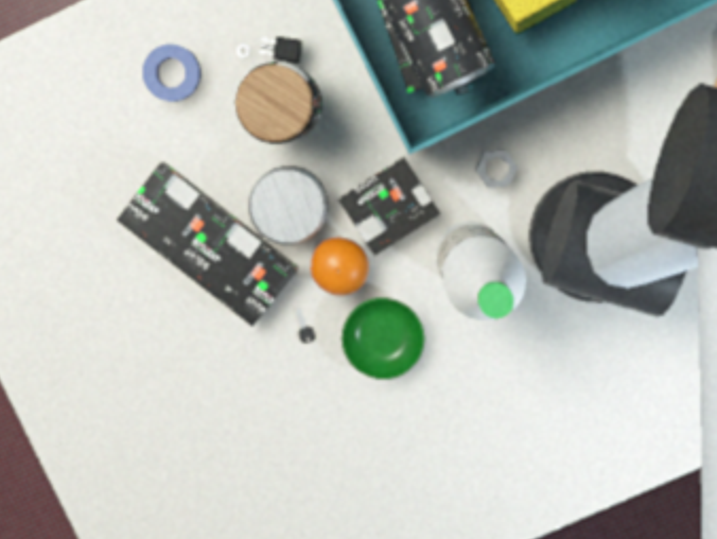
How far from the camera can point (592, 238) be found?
108.8cm

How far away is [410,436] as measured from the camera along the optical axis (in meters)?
1.32

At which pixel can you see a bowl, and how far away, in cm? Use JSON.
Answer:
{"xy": [382, 338], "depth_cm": 130.3}

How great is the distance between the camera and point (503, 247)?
109.9cm

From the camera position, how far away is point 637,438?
131.6cm

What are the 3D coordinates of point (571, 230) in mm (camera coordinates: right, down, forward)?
(199, -37, 1107)

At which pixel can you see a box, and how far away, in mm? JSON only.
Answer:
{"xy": [389, 206], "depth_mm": 1258}

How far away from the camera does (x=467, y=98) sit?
49.80 inches

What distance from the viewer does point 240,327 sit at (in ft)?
4.29

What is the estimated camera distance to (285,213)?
125.4cm

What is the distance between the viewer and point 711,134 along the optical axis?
74.8cm

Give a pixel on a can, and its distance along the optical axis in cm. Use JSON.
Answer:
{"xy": [287, 204], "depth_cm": 125.3}
